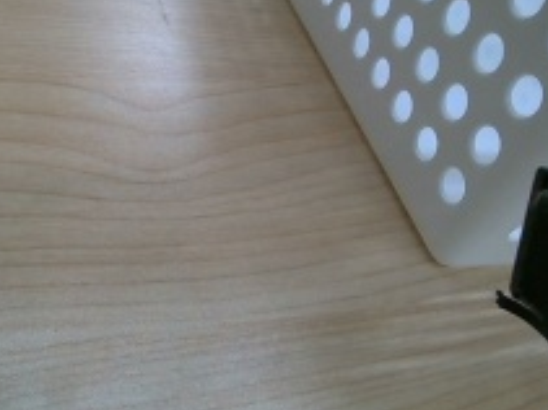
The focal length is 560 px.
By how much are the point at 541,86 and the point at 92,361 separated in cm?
11.0

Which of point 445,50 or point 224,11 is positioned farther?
point 224,11

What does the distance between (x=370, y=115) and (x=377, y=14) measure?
3.1cm

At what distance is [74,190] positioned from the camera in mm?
138

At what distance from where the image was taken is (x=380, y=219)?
0.169 metres

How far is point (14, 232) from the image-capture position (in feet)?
0.411

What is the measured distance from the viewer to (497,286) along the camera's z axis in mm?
167

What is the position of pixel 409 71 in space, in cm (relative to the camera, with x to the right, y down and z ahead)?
(3.7, -3.8, 16.5)

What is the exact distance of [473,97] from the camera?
0.144m

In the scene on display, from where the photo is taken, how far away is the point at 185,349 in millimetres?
123

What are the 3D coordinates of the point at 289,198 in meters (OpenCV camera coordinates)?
(0.004, -0.002, 0.162)

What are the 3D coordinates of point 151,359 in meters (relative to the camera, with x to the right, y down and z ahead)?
(-0.026, 0.033, 0.119)

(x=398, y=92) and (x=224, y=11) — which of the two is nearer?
(x=398, y=92)

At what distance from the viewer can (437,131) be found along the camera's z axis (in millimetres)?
156

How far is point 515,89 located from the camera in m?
0.133

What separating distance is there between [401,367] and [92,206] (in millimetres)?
83

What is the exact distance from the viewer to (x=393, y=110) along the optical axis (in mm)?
173

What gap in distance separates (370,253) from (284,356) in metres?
0.043

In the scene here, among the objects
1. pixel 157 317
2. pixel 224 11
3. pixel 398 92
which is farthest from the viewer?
pixel 224 11

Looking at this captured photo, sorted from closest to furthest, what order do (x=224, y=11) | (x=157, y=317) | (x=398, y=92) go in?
(x=157, y=317) → (x=398, y=92) → (x=224, y=11)

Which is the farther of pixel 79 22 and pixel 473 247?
pixel 79 22

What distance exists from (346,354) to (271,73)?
10.3cm
